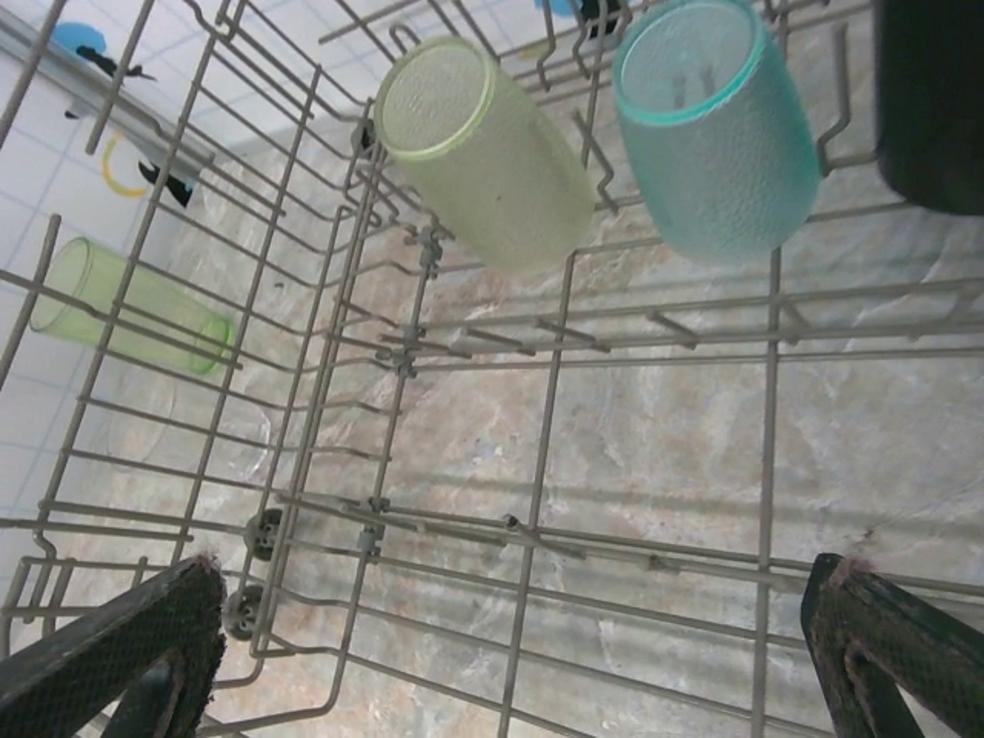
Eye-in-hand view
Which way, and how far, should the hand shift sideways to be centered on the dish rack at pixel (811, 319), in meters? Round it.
Right 0.15 m
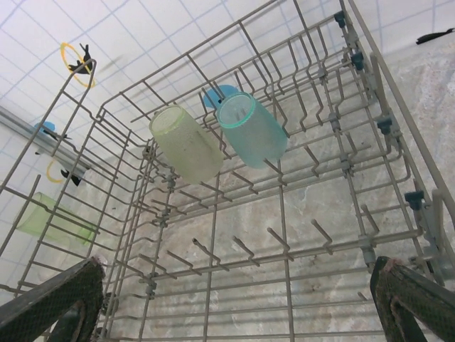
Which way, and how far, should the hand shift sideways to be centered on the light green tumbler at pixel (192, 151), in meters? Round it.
Left 0.06 m
